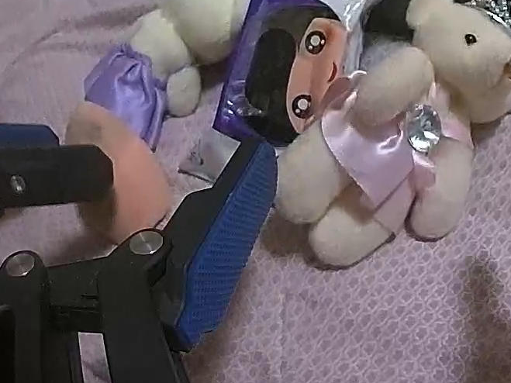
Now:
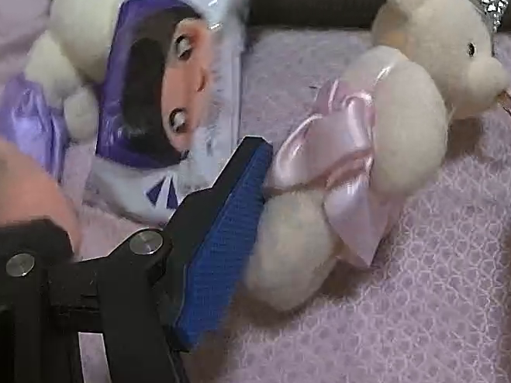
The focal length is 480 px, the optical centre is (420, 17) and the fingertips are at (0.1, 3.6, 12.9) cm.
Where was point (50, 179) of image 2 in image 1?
[144, 147]
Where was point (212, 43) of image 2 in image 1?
[345, 42]
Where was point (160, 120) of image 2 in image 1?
[284, 104]
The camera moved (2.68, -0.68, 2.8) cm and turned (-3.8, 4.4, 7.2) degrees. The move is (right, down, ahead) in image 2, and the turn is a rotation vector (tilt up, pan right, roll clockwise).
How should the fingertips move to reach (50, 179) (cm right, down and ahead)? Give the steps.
Match in image 1: (144, 147)
Lens distortion: too large to triangulate
Depth ~ 13.7 cm
Right of the camera ~ -14.4 cm
Down from the camera ~ 6.3 cm
From the fingertips = (right, down, depth) - fingertips = (-14.4, 6.3, 13.7) - (0.1, 3.6, 12.9) = (-14.5, 2.7, 0.8) cm
Between the fingers? no
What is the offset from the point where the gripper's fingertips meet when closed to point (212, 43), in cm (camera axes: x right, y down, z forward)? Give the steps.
Match in image 1: (345, 42)
Lens distortion: too large to triangulate
Depth ~ 14.3 cm
Right of the camera ~ -6.6 cm
Down from the camera ~ 0.8 cm
From the fingertips = (right, down, depth) - fingertips = (-6.6, 0.8, 14.3) - (0.1, 3.6, 12.9) = (-6.7, -2.8, 1.4) cm
Between the fingers? no
